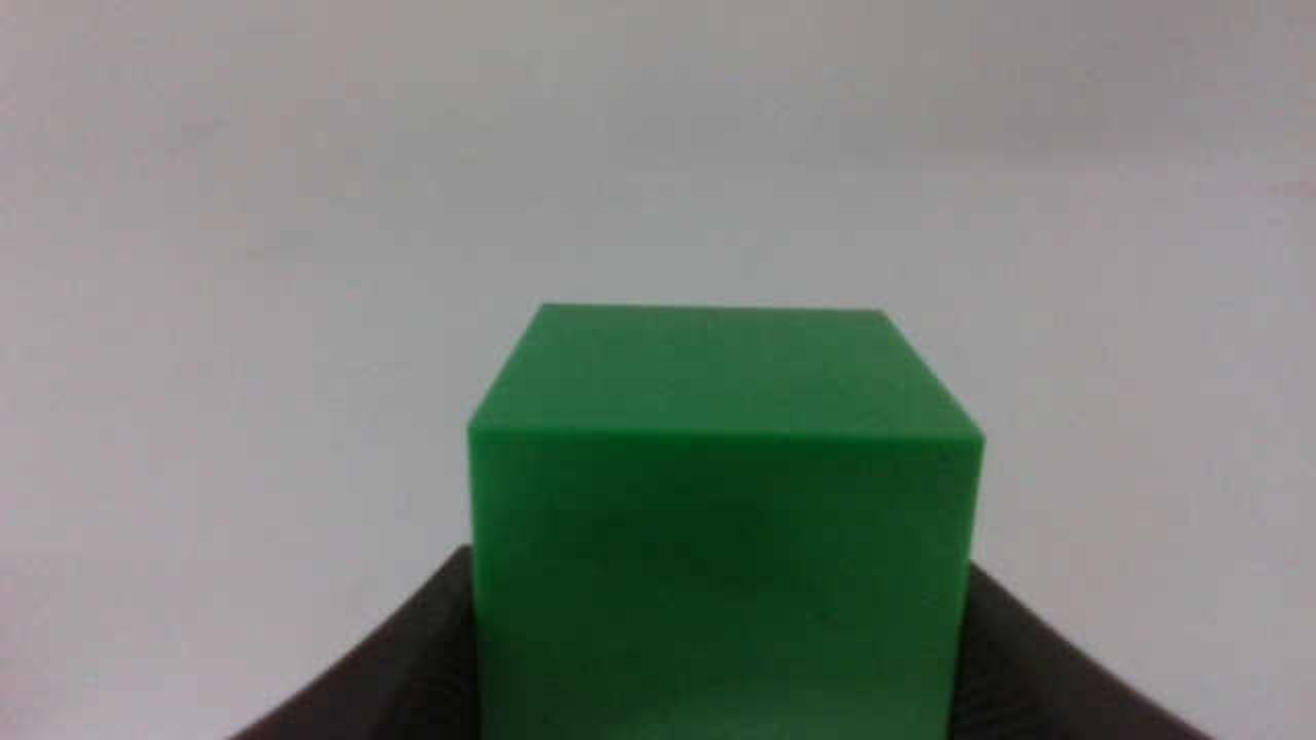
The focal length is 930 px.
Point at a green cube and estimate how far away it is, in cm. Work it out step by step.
Pixel: (728, 451)
Endpoints: (473, 522), (971, 522)
Apparent size = 971 - 473 = 498 px
Actual size: about 5.4 cm
Depth = focal length * actual size / apparent size = 930 * 5.4 / 498 = 10.1 cm
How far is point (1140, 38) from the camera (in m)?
0.219
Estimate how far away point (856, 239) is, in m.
0.233
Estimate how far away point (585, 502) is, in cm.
10.0
